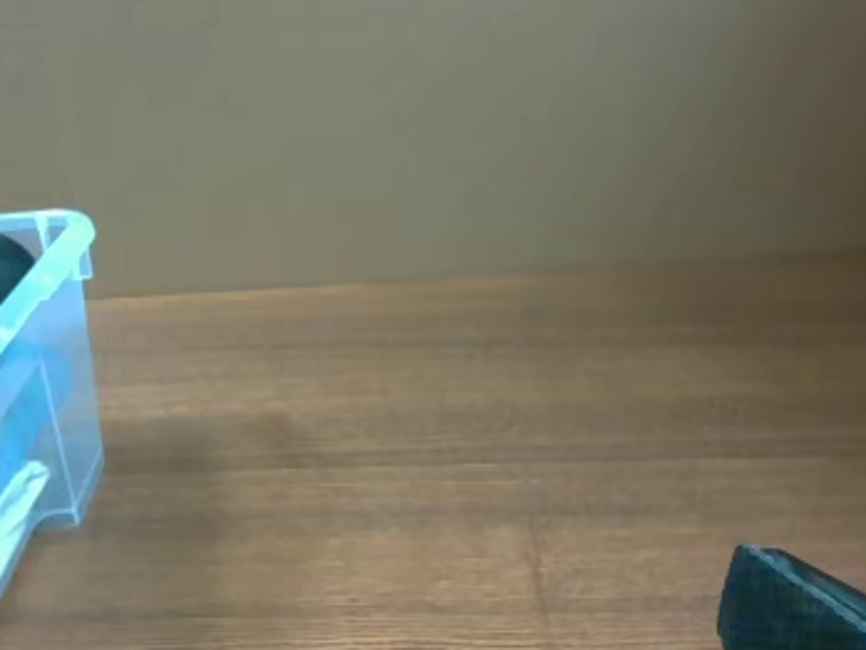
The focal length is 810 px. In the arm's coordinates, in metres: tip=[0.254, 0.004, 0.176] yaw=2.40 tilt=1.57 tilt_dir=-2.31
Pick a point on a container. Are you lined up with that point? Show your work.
Container: pixel (53, 375)
Spot straight below the gripper: below the picture
Error right in the picture ≈ -0.150 m
Error up in the picture ≈ 0.251 m
Picture right, in the arm's axes = (cos(yaw), sin(yaw)) = (cos(2.40), sin(2.40)) = (-0.737, 0.675)
Picture up, in the arm's axes = (-sin(yaw), cos(yaw)) = (-0.675, -0.737)
Move = error right × picture right + error up × picture up = -0.150 × (-0.737, 0.675) + 0.251 × (-0.675, -0.737) = (-0.059, -0.286) m
Target = tip + move = (0.254, 0.004) + (-0.059, -0.286) = (0.195, -0.282) m
Distance to move = √((-0.059)² + (-0.286)²) = 0.292 m
Lined up (within 0.02 m)? 0.292 ≥ 0.02, so no
